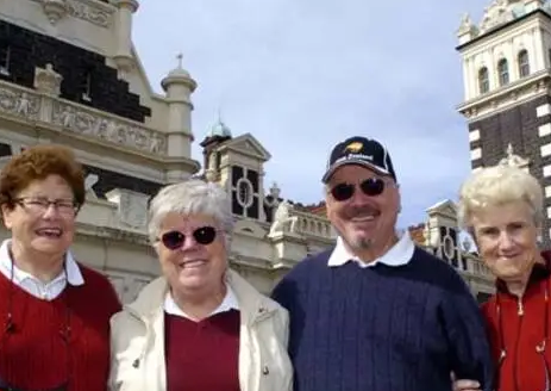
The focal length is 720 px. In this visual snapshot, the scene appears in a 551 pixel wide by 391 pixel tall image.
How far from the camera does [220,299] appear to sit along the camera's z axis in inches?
136

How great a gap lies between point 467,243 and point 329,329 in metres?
27.1

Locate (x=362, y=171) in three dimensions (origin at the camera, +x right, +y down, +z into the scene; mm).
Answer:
(423, -117, 3535)

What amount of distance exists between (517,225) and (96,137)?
16910mm

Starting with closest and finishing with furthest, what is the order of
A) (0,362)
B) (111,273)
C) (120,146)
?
(0,362)
(111,273)
(120,146)

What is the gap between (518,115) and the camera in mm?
34451

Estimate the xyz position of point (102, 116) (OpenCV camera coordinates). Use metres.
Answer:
(-4.65, -2.12, 19.57)

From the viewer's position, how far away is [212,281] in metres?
3.39

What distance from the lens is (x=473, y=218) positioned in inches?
136

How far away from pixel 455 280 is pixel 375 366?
1.97 ft

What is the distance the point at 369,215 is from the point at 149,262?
13.8 m

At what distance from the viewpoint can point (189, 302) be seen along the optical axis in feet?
11.3

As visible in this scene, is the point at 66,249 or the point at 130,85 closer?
the point at 66,249

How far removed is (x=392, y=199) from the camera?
3577 mm

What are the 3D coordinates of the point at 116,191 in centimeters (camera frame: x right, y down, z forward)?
(-376, -9, 1705)

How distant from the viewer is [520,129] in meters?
34.2

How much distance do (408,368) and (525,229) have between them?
2.77ft

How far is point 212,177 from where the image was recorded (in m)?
25.7

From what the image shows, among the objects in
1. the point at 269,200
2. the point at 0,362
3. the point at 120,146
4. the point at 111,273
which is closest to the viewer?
the point at 0,362

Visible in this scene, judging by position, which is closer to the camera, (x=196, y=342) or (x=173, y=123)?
(x=196, y=342)

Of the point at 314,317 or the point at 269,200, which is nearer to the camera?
the point at 314,317

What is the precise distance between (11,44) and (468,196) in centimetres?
1760

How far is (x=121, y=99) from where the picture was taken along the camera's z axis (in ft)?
67.3
